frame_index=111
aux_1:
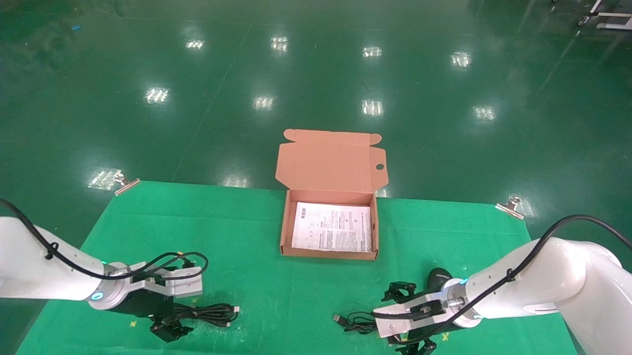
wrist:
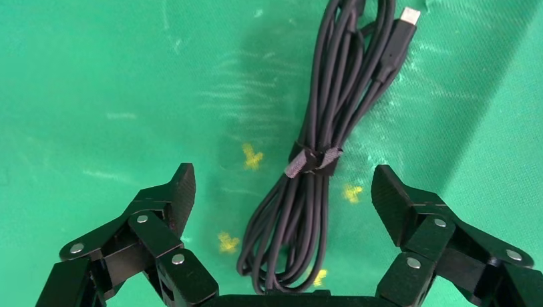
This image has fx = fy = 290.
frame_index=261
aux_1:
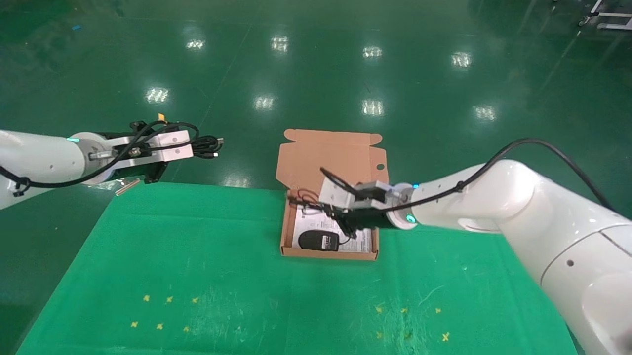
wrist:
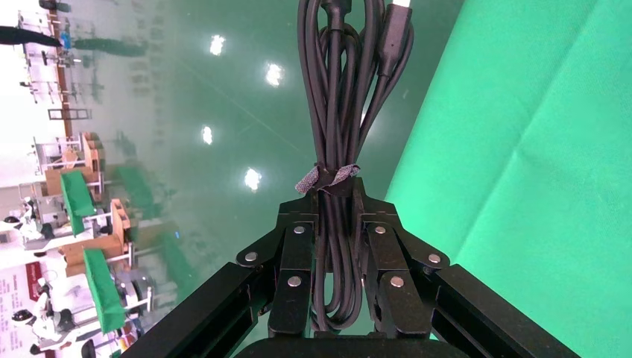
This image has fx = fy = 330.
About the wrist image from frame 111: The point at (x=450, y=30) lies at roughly 6.7in from the camera.
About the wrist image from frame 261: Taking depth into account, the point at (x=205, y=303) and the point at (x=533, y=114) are 13.3in apart.
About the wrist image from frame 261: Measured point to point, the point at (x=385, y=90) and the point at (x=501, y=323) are 4.0in apart.
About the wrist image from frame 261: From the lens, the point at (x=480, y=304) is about 3.5in away.
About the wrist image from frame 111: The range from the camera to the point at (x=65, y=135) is 7.4in.
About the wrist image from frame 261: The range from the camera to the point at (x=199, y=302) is 3.5in.
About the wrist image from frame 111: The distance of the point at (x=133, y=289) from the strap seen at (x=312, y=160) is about 6.6in.
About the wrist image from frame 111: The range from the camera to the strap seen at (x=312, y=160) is 6.1in.
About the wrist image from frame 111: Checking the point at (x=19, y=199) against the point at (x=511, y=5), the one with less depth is the point at (x=511, y=5).
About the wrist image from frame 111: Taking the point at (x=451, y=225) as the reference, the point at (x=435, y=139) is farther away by 3.0in.
